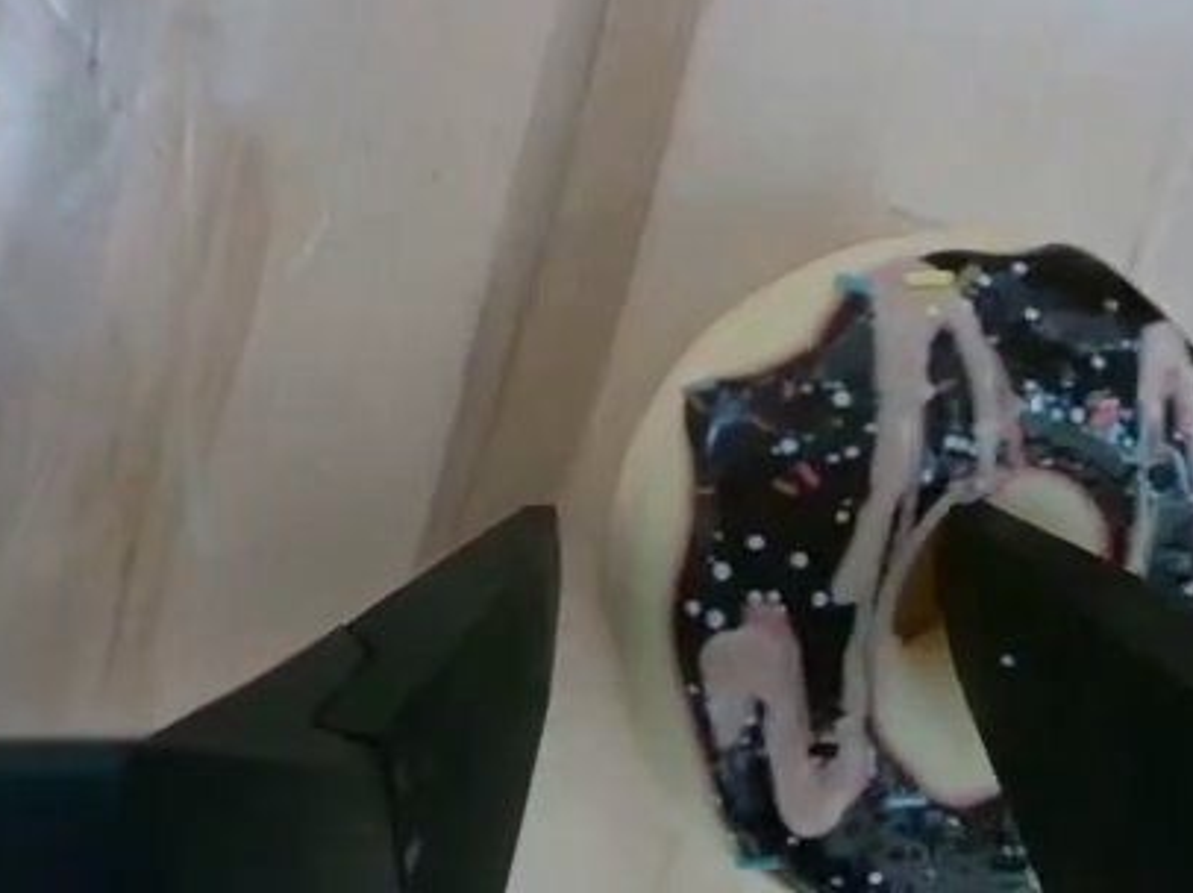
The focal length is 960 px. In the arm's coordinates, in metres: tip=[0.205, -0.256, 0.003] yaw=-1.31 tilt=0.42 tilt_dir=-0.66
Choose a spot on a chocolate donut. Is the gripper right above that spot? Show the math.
Chocolate donut: pixel (739, 688)
Where the gripper would land: (762, 539)
Offset right in the image ≈ -0.009 m
Offset up in the image ≈ -0.010 m
Image right, in the arm's axes = (cos(yaw), sin(yaw)) = (cos(-1.31), sin(-1.31)) = (0.258, -0.966)
Image up, in the arm's axes = (-sin(yaw), cos(yaw)) = (0.966, 0.258)
Move = offset right · image right + offset up · image up = -0.009 · (0.258, -0.966) + (-0.010) · (0.966, 0.258) = (-0.012, 0.006) m
Target = tip + move = (0.205, -0.256) + (-0.012, 0.006) = (0.193, -0.250) m
Length of the move = √((-0.012)² + 0.006²) = 0.013 m
Lined up (within 0.02 m)? 0.013 < 0.02, so yes
